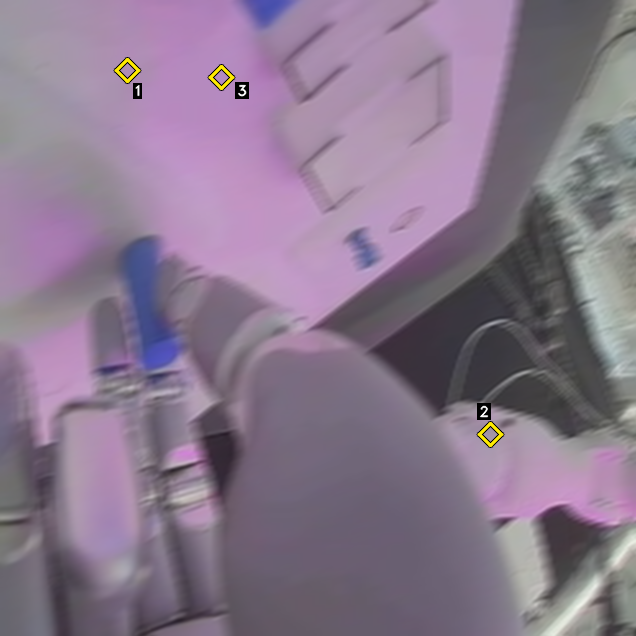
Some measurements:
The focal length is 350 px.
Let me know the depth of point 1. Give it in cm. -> 8.1 centimeters
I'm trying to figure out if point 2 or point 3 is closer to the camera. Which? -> point 3
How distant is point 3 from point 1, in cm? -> 3.1 centimeters
